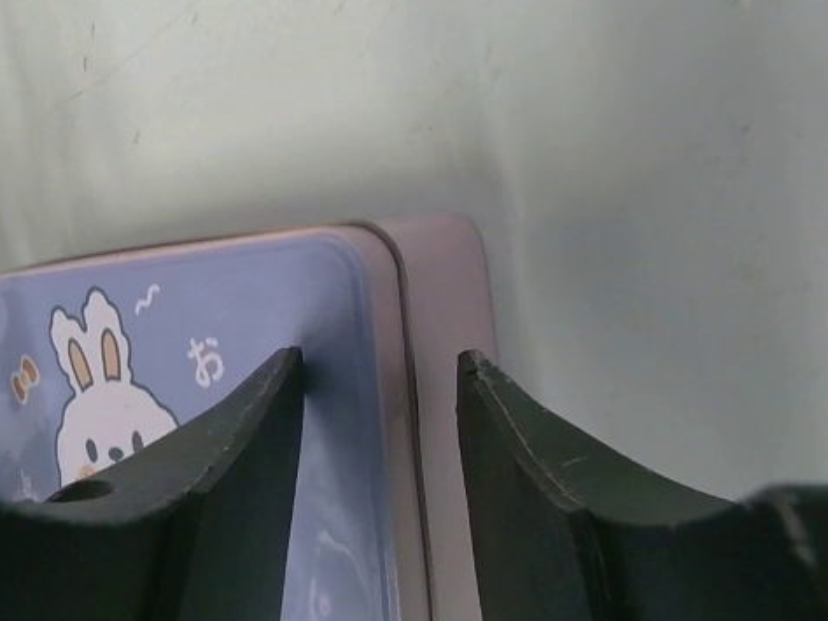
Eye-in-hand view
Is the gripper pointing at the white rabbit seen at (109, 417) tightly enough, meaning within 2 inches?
Nope.
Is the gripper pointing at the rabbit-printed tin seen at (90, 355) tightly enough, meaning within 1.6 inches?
Nope.
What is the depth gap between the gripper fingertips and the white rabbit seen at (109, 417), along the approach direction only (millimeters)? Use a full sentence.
Along the tool axis, the white rabbit seen at (109, 417) sits beyond the tool tip by 13 millimeters.
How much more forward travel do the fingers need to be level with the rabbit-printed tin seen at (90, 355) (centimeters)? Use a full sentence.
The approach depth from the fingertips to the rabbit-printed tin seen at (90, 355) is about 2.8 centimeters.
